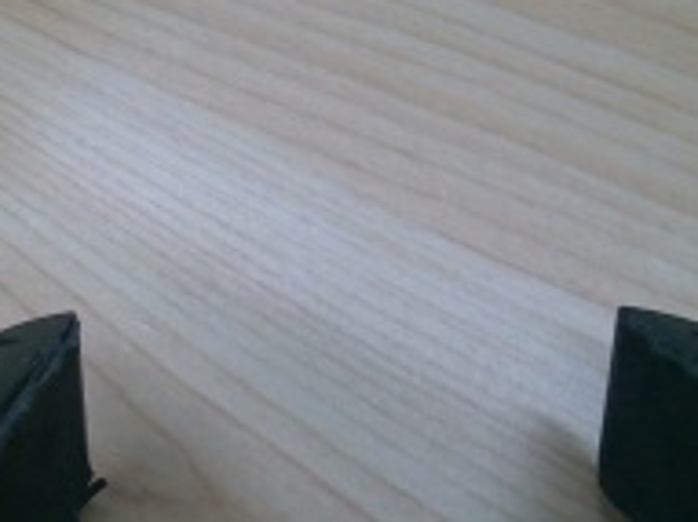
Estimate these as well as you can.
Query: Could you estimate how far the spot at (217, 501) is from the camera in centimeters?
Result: approx. 10 cm
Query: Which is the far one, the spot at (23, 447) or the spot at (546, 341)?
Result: the spot at (546, 341)
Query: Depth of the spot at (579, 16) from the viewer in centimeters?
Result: approx. 16 cm
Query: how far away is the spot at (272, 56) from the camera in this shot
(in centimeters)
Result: approx. 15 cm
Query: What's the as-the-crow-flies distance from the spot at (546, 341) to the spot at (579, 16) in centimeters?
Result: approx. 7 cm
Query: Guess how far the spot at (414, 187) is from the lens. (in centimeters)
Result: approx. 13 cm
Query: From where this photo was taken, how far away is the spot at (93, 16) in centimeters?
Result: approx. 15 cm
